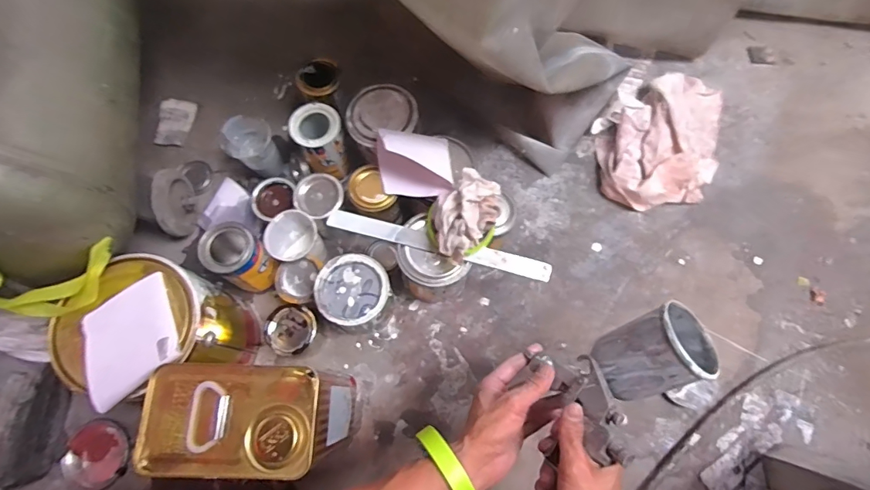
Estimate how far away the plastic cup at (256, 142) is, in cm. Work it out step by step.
Edges: (221, 129), (284, 169)
Physical span ≈ 12.6 cm
Span in pixels = sqrt((284 - 221)^2 + (169 - 129)^2) = 75 px
Focal length ≈ 450 px
Distance = focal length * physical span / span in pixels = 450 * 12.6 / 75 = 75.6 cm
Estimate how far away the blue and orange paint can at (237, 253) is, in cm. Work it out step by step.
Edges: (199, 240), (274, 282)
Physical span ≈ 13.1 cm
Span in pixels = sqrt((274 - 199)^2 + (282 - 240)^2) = 86 px
Distance = focal length * physical span / span in pixels = 450 * 13.1 / 86 = 68.5 cm
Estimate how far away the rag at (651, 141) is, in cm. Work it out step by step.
Edges: (659, 76), (659, 205)
Physical span ≈ 23.0 cm
Span in pixels = 205 - 76 = 129 px
Distance = focal length * physical span / span in pixels = 450 * 23.0 / 129 = 80.2 cm
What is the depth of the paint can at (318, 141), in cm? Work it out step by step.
Edges: (317, 102), (317, 172)
Physical span ≈ 11.5 cm
Span in pixels = 172 - 102 = 70 px
Distance = focal length * physical span / span in pixels = 450 * 11.5 / 70 = 73.9 cm
